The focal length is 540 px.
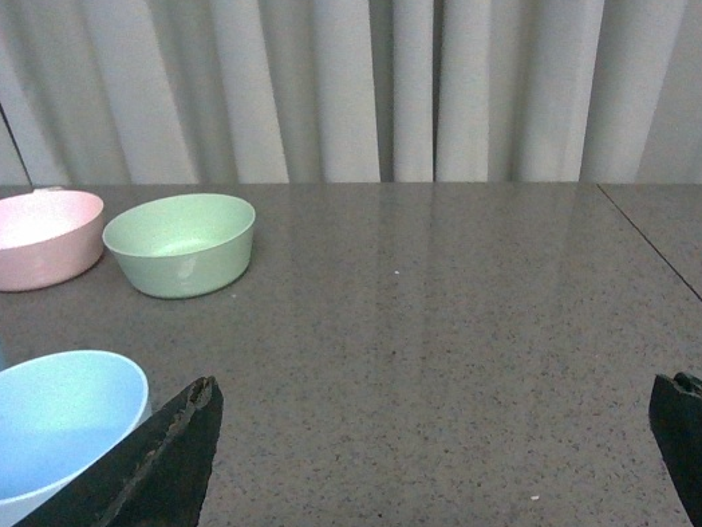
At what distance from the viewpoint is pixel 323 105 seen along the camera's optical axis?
1.959 feet

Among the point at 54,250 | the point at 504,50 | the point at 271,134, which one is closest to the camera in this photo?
the point at 54,250

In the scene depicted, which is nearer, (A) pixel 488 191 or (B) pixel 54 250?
(B) pixel 54 250

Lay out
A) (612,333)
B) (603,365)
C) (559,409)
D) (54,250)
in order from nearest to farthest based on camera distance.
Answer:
(559,409), (603,365), (612,333), (54,250)

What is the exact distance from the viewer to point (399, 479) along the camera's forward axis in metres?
0.264

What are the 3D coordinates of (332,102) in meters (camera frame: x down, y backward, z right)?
(-0.177, -0.590, -0.019)

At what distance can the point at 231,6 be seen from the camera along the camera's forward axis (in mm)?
537

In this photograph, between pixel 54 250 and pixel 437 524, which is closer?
pixel 437 524

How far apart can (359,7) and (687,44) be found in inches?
14.00

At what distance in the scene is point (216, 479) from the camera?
27.0 cm

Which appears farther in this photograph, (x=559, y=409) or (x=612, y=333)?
(x=612, y=333)

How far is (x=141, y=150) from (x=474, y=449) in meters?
0.523

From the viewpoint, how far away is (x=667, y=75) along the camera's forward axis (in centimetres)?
57.1

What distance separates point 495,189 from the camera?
60.1cm

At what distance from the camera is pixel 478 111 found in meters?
0.590

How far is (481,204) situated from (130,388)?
16.71 inches

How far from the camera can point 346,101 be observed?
58.6 centimetres

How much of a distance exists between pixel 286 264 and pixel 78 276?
17.3cm

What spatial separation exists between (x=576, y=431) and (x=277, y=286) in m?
0.245

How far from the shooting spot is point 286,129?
62.9cm

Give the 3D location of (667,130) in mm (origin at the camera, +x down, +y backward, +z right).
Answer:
(-157, -607, 373)

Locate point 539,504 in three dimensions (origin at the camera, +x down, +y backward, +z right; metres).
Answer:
(0.115, -0.247, 0.089)

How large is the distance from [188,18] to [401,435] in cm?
50.0
